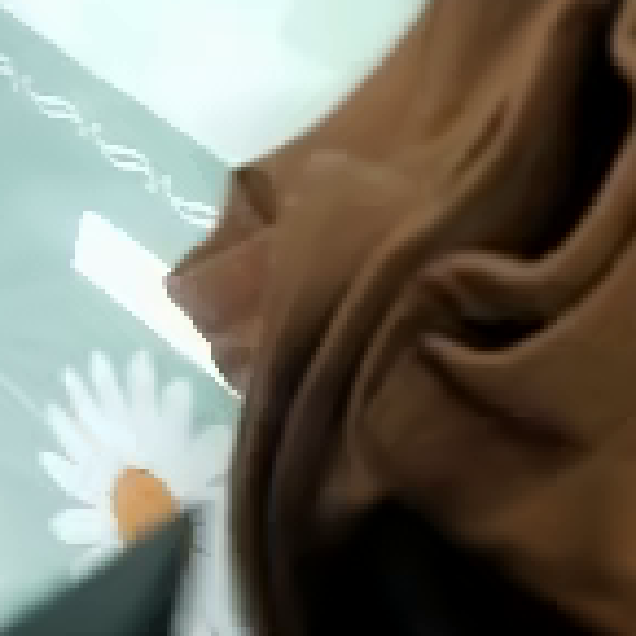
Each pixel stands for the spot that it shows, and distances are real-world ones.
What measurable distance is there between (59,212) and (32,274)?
0.032m

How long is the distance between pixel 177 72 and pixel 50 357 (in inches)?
5.32

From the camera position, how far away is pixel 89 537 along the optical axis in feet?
1.308

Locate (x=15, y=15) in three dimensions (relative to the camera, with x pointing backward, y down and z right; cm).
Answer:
(-35.4, -10.7, -10.7)

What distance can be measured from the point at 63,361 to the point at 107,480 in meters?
0.048

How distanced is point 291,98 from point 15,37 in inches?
5.18

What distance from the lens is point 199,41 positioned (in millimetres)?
299

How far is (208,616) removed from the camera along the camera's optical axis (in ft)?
1.187

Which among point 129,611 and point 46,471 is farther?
point 46,471

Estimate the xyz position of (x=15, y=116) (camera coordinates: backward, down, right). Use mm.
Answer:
(-367, -74, -111)

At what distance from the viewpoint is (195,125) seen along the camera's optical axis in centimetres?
30.9

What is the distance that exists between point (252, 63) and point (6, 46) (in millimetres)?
121

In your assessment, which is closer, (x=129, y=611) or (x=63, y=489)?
(x=129, y=611)

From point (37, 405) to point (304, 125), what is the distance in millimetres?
187

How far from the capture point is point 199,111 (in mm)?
306

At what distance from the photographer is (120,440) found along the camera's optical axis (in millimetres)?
370

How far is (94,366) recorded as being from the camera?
37.1 cm

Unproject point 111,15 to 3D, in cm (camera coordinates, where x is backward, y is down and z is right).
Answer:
(-32.2, -9.7, -6.6)

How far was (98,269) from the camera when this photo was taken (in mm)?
356

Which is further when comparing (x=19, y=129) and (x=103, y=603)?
(x=19, y=129)

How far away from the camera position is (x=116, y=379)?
1.195 feet
